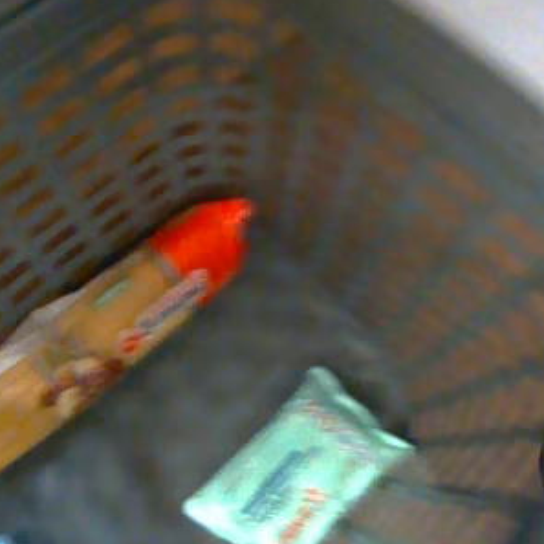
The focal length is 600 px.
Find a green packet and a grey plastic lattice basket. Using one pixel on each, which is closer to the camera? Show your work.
Green packet: pixel (297, 477), depth: about 36.9 cm
Grey plastic lattice basket: pixel (180, 68), depth: about 32.7 cm
Depths: 32.7 < 36.9
Closer: grey plastic lattice basket
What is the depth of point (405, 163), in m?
0.282
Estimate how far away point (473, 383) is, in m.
0.328
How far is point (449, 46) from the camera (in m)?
0.239
